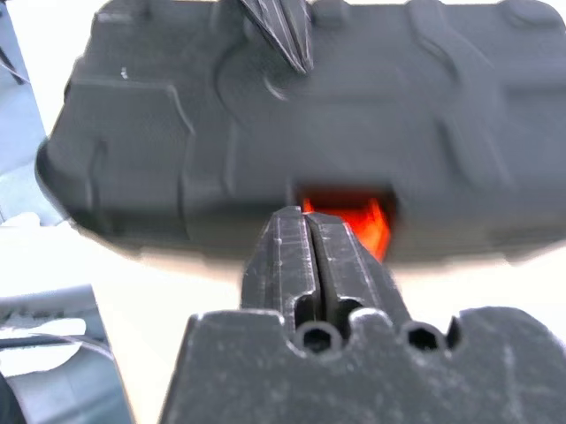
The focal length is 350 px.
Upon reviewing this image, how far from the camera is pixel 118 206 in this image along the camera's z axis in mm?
117

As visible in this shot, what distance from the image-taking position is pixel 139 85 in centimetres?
13.5

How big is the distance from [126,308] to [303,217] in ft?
0.358

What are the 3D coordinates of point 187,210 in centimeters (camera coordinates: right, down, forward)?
(-3.0, 0.1, 11.7)

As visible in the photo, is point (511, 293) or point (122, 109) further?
point (511, 293)

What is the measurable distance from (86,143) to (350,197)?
0.307ft

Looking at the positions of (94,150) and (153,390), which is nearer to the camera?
(94,150)

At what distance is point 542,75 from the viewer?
0.451 feet

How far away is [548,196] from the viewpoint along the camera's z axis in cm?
12.3

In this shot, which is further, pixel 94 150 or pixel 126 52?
pixel 126 52

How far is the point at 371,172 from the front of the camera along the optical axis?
11.7cm

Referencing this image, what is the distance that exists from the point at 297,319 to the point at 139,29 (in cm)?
14.7

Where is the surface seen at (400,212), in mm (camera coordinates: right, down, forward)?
(40, 1, 118)

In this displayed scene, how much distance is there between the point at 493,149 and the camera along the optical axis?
120 millimetres

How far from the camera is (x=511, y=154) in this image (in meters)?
0.120

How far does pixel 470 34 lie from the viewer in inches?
5.84

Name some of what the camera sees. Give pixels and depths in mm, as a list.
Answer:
- latch [358,221]: 120 mm

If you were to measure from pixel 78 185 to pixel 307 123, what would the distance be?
81mm
